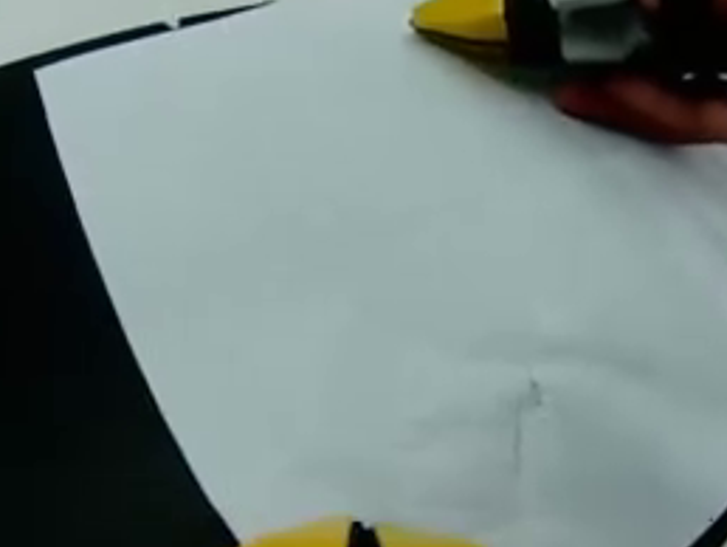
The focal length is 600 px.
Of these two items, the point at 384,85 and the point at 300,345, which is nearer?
the point at 300,345

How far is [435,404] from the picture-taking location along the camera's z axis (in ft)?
0.479

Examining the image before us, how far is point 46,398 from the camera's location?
0.135 metres

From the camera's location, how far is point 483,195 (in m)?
0.202

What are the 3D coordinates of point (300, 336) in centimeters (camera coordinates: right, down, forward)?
(-1.7, 1.7, 15.6)

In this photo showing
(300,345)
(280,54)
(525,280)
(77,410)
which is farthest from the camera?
(280,54)

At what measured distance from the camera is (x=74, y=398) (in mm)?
136

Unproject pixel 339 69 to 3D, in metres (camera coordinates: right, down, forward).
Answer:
(-0.011, -0.090, 0.252)

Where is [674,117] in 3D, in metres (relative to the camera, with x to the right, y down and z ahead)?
(0.124, -0.061, 0.207)

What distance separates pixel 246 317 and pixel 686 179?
0.188m

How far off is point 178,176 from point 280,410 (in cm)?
9.6

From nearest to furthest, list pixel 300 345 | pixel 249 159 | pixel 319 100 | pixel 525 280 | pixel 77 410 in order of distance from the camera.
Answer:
1. pixel 77 410
2. pixel 300 345
3. pixel 525 280
4. pixel 249 159
5. pixel 319 100

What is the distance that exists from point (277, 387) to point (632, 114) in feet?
0.582

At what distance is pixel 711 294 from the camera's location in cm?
18.0

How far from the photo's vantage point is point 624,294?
0.176m

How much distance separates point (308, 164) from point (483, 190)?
0.203 ft

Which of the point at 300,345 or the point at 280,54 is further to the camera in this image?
the point at 280,54

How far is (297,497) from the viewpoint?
12.7 cm

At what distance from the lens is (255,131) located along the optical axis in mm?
216

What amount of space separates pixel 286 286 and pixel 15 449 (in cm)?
8.7

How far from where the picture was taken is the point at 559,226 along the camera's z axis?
194mm

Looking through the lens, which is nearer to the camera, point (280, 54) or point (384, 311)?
point (384, 311)

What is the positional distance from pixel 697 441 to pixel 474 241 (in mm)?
93
